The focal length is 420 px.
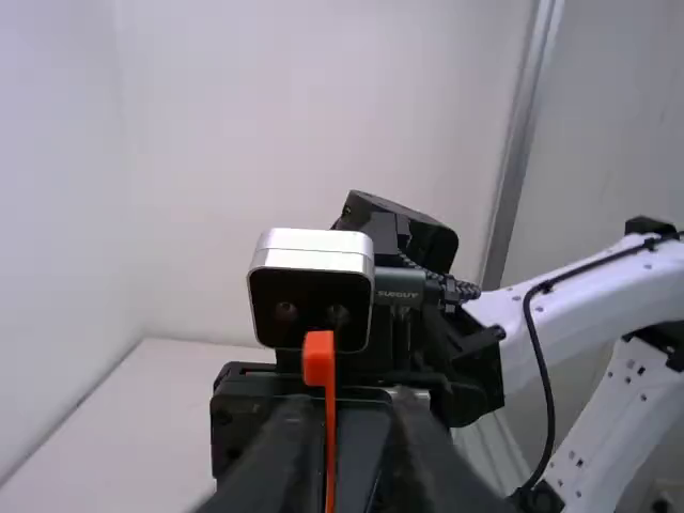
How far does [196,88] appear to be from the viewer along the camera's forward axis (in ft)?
2.69

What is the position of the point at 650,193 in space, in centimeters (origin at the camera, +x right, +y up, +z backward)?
(59.6, 13.3, -82.4)

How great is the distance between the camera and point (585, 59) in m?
0.75

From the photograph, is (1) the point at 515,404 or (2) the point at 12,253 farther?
(1) the point at 515,404

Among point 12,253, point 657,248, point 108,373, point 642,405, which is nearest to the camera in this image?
point 657,248

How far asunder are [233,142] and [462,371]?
2.415ft

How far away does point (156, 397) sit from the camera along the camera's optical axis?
806 millimetres

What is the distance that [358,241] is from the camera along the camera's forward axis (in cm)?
14.4

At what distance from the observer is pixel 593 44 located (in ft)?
2.43

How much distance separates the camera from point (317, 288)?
0.14 metres

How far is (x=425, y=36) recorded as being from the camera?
2.549ft

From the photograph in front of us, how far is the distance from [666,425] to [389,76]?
2.280ft

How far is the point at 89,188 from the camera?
77.1 centimetres

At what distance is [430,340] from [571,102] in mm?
716

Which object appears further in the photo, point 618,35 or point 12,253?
point 618,35

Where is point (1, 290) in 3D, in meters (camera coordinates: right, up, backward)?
(-0.499, -0.042, -0.590)

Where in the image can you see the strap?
[330,449]

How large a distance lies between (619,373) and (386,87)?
2.098 ft
